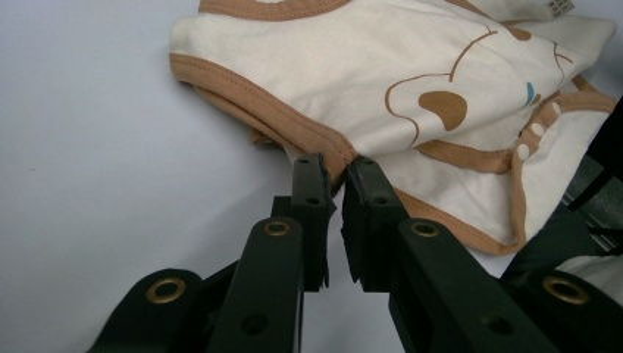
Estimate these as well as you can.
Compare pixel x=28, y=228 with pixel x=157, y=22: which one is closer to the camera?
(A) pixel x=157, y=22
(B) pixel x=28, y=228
B
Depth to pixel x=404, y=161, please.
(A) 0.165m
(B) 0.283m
A
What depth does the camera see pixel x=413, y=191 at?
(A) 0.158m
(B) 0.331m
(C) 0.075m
A
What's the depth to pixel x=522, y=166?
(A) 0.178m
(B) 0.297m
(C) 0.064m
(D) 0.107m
A
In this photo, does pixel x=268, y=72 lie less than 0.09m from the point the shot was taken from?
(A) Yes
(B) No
B
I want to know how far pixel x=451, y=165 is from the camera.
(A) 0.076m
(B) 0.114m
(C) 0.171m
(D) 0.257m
C
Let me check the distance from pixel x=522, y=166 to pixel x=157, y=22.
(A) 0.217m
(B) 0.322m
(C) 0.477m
A
